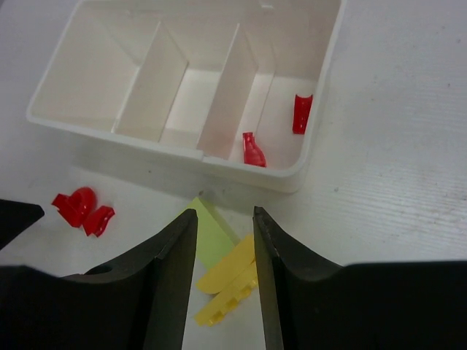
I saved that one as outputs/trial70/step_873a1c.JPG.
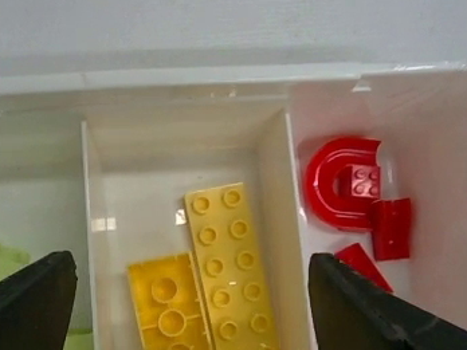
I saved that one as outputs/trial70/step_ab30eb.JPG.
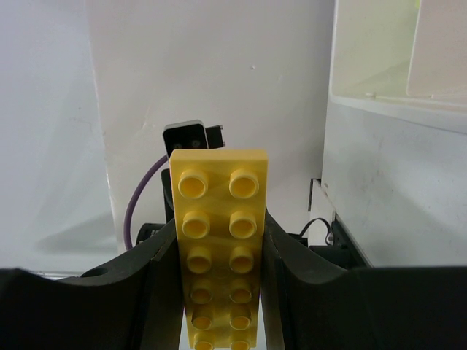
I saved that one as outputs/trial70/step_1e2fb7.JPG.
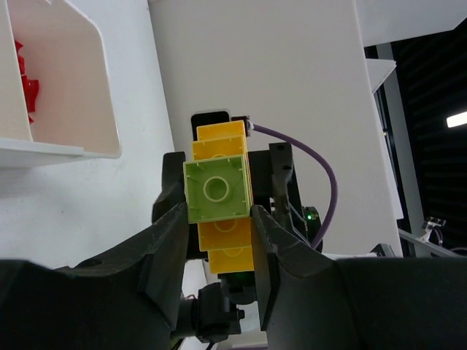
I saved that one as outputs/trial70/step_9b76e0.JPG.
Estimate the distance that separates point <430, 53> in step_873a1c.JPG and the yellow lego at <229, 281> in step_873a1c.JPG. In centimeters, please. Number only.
26

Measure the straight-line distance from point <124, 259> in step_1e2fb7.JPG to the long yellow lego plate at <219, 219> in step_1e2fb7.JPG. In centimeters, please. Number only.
4

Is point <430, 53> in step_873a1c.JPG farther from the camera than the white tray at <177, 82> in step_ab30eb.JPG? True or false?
true

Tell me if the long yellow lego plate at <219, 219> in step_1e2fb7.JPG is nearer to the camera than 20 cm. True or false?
true

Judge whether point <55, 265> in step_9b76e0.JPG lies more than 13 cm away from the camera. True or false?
true

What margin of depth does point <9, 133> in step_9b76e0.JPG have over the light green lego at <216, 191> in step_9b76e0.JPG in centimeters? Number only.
6

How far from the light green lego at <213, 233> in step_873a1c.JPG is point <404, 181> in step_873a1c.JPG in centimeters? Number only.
16

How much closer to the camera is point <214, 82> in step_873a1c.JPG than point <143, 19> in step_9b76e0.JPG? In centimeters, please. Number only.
38

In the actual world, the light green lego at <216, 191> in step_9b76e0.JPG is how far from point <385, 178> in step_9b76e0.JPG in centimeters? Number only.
70

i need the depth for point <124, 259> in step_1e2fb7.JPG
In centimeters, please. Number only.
8

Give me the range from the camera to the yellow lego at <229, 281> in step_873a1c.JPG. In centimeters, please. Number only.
23

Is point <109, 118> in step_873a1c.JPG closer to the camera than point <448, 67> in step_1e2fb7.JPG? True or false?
false

